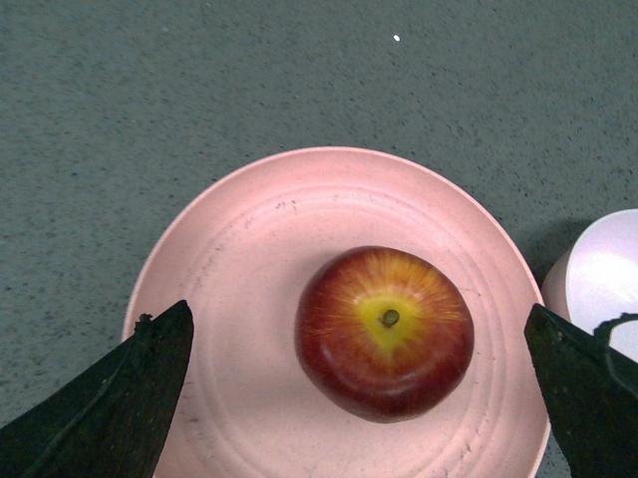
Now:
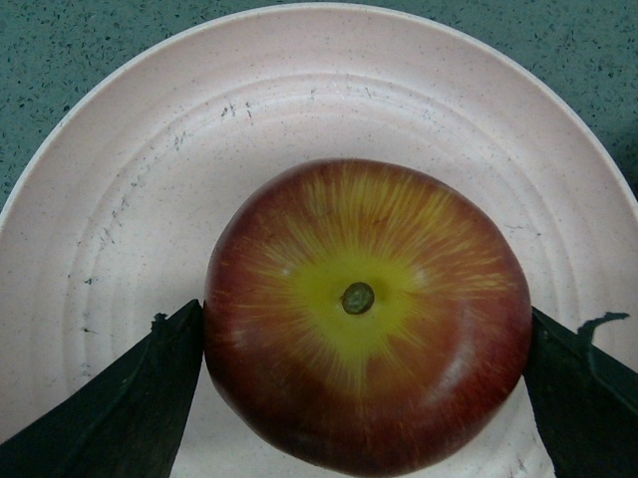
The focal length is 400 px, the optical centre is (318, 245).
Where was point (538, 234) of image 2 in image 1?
[479, 295]
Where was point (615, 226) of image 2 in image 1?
[523, 290]
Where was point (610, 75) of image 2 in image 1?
[526, 194]
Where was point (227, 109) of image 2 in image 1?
[280, 204]
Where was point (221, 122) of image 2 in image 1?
[276, 212]
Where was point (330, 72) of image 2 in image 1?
[347, 185]
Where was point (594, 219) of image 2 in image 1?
[511, 286]
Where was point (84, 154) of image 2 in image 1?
[192, 228]
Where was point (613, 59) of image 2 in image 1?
[527, 185]
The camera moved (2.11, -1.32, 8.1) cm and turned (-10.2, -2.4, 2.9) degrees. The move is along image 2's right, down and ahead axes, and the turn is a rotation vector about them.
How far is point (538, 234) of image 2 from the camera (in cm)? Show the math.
In image 1: (479, 295)
Lens distortion: small
With the camera's turn undone = (479, 295) rotated by (10.2, 2.4, -2.9) degrees = (499, 215)
Shift in x = 499 - 538 = -39 px
Pixels from centre = 499 - 318 = 181 px
Depth = (focal length * move right - pixels from centre * move ahead) / shift = (400 * 2.11 - 181 * 8.1) / (-39) = (844 - 1466.1) / (-39) = -622.1 / (-39) = 16.0 cm
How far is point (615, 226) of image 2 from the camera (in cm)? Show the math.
In image 1: (523, 290)
Lens distortion: small
With the camera's turn undone = (523, 290) rotated by (10.2, 2.4, -2.9) degrees = (544, 208)
Shift in x = 544 - 615 = -71 px
Pixels from centre = 544 - 318 = 226 px
Depth = (focal length * move right - pixels from centre * move ahead) / shift = (400 * 2.11 - 226 * 8.1) / (-71) = (844 - 1830.6) / (-71) = -986.6 / (-71) = 13.9 cm
